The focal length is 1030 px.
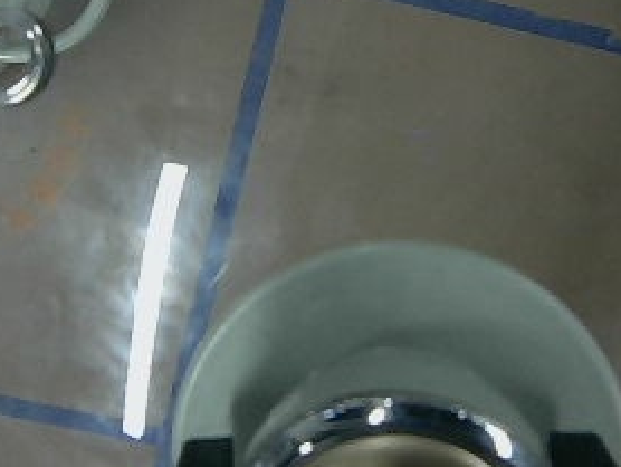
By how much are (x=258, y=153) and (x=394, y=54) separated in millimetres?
76

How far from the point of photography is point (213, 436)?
0.16 meters

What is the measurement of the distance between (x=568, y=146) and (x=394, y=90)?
0.09m

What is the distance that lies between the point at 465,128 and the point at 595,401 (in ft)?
0.96

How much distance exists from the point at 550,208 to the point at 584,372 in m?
0.32

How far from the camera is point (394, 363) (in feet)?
0.48

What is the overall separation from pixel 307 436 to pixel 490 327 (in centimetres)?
3.3

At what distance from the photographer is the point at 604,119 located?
461 millimetres

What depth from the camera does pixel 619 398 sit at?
15.9 centimetres

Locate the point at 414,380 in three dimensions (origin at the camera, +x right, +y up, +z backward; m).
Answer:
(0.014, -0.020, -0.142)

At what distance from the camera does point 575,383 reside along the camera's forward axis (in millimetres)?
155

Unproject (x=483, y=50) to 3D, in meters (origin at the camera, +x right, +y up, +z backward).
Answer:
(0.077, 0.081, -0.451)

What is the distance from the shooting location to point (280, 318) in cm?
15.1

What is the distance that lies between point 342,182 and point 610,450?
10.45 inches

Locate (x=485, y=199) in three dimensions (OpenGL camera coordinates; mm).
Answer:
(76, 15, -448)

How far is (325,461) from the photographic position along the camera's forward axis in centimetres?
13.4

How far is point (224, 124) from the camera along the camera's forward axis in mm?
399

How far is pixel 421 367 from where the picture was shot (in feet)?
0.48
